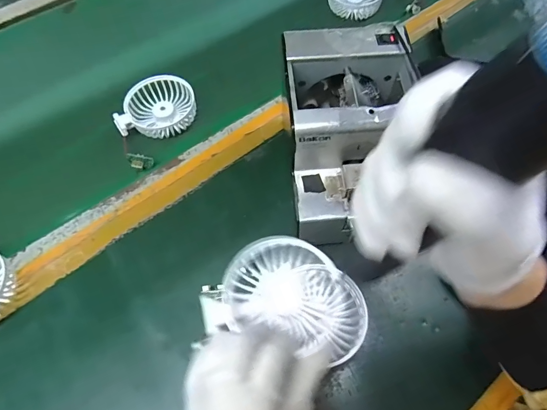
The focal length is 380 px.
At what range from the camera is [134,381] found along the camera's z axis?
38.1cm

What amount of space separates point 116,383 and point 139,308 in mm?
70

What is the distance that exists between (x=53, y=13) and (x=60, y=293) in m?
0.437

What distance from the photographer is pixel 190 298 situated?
16.16 inches

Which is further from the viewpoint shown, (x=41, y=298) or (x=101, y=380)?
(x=41, y=298)

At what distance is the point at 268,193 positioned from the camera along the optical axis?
17.74 inches

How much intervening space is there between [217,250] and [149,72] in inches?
15.49

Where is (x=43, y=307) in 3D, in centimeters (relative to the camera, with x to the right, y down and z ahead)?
(-24.2, 10.7, 42.1)

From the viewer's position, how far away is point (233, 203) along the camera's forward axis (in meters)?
0.453

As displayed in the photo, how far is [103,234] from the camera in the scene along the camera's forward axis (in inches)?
17.39

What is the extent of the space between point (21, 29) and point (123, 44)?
0.461 ft

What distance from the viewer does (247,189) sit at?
457mm

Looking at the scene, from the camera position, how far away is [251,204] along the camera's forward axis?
0.450 meters

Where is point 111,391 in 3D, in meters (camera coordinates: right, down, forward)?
(-0.153, 0.177, 0.379)

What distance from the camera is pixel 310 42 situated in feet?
1.165

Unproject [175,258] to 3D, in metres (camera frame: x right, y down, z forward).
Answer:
(-0.107, 0.059, 0.431)

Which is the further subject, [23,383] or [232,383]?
[23,383]

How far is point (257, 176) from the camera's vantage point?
1.513 feet

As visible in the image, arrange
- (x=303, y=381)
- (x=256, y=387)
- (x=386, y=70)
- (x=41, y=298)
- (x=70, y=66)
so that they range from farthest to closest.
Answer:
(x=70, y=66) → (x=41, y=298) → (x=386, y=70) → (x=303, y=381) → (x=256, y=387)

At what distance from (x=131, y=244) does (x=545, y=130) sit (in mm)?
406

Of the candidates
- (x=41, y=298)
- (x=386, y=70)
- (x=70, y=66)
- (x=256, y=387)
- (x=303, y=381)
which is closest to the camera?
(x=256, y=387)

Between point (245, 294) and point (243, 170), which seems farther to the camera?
point (243, 170)
